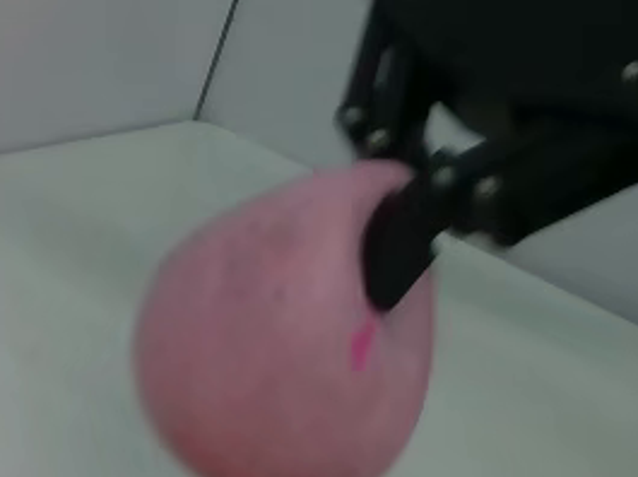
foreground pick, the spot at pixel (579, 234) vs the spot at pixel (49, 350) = spot at pixel (49, 350)
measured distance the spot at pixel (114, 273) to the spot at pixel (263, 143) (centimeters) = 30
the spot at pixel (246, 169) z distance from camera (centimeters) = 91
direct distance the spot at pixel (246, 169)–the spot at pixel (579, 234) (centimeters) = 21
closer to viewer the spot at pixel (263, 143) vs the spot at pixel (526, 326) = spot at pixel (526, 326)
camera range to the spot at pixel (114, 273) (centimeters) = 69
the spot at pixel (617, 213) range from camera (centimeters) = 90
